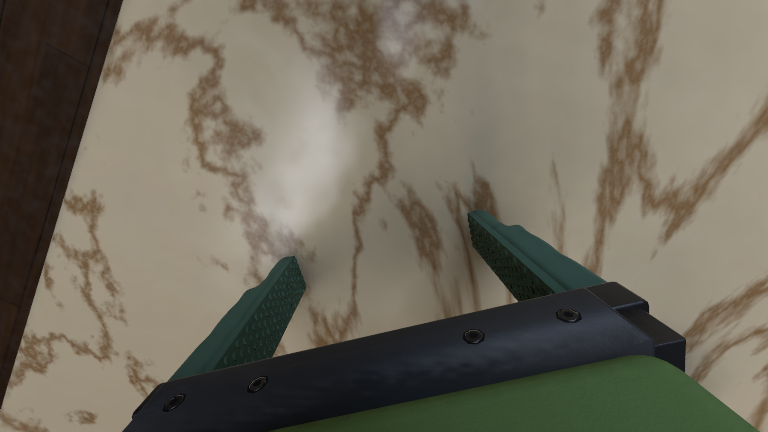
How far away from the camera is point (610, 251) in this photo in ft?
0.609

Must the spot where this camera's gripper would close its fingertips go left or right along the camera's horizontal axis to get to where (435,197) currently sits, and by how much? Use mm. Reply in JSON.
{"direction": "right", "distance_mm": 31}

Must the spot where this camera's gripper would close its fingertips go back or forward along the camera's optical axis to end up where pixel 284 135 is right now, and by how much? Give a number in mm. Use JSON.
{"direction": "back", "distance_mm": 19}

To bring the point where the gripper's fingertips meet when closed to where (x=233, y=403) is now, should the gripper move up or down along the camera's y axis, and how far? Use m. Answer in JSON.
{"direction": "down", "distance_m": 0.018}

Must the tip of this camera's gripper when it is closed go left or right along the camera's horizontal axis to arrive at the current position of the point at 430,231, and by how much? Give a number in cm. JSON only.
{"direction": "right", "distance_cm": 2.9}

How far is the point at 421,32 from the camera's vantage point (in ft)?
0.497

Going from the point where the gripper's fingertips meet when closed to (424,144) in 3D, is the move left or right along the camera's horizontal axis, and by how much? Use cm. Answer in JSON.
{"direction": "right", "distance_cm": 2.3}

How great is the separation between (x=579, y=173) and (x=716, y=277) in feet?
0.407

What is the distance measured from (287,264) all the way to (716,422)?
16.7cm

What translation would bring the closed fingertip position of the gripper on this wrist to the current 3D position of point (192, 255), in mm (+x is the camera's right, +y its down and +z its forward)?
(-122, 3, 1)

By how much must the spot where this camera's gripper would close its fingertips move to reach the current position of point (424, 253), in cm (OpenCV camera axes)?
(2.6, 0.2, 0.1)

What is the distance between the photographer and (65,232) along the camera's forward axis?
0.180 m

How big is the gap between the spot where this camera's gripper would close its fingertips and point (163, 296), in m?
0.151

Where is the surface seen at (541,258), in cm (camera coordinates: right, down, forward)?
(5.8, 1.6, 10.6)

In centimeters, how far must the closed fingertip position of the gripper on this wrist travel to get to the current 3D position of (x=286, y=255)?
6.3

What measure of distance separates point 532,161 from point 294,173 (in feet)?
0.461

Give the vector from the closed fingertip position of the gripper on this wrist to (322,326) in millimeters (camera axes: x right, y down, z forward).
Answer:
(-42, 54, 15)

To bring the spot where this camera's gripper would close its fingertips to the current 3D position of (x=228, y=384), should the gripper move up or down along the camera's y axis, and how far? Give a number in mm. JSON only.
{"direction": "down", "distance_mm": 18}

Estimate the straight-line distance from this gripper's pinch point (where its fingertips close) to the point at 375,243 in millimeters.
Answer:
7

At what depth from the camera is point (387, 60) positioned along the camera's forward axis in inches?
6.10
